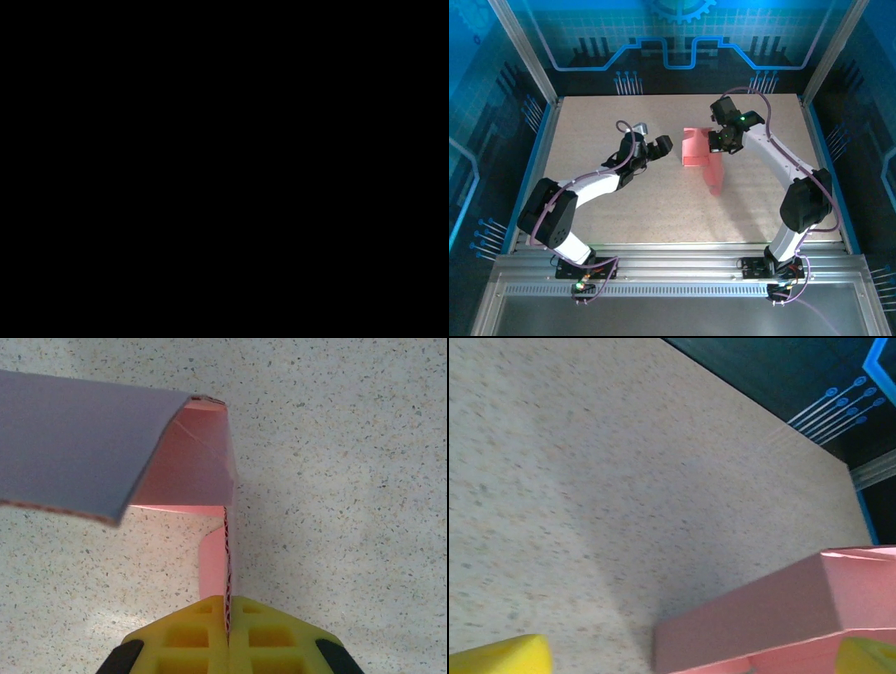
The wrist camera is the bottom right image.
Q1. What's the straight-line gap from fingertip to the box at pixel x=770, y=613, in cm?
A1. 9.3 cm

